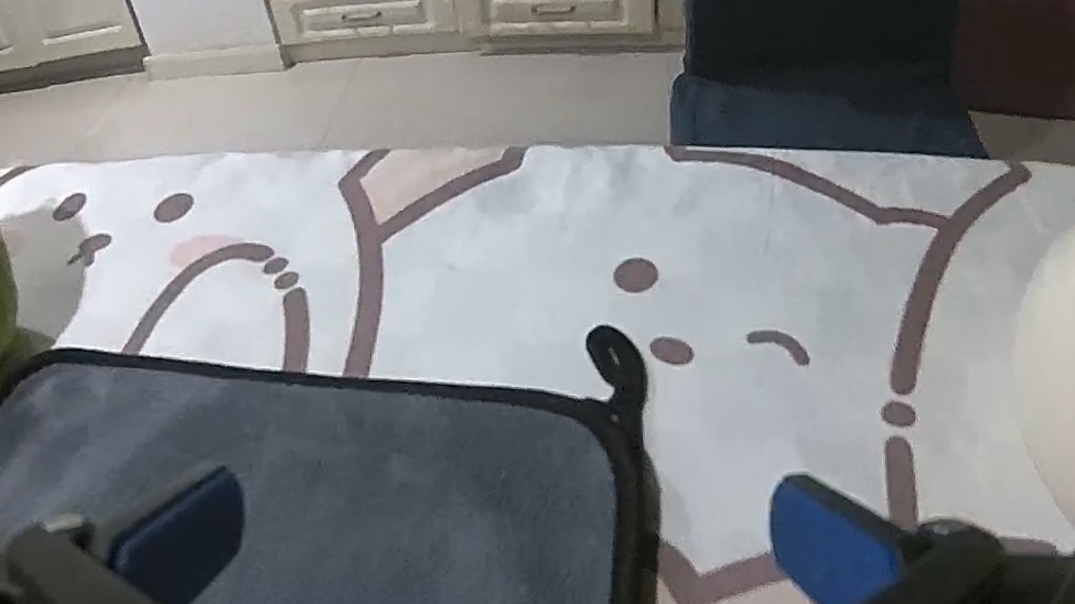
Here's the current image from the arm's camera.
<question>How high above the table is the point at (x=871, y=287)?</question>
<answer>0.000 m.</answer>
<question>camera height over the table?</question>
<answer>0.263 m.</answer>
